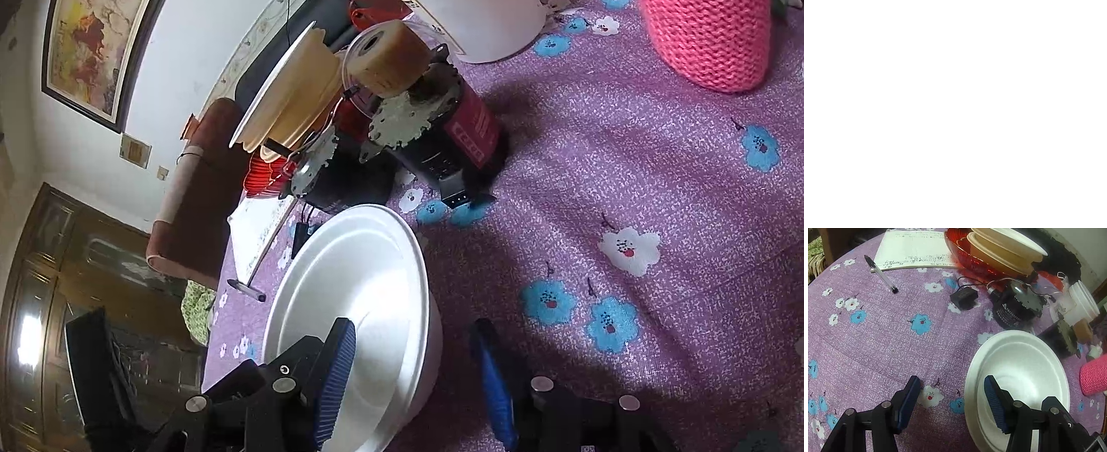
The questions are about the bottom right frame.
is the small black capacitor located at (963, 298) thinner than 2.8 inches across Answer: Yes.
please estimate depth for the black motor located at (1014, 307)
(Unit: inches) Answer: About 5.9 inches.
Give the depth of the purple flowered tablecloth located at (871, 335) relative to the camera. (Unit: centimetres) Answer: About 13.3 centimetres.
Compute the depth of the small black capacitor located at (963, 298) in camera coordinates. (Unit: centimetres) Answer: About 16.9 centimetres.
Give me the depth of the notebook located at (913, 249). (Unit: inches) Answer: About 8.4 inches.
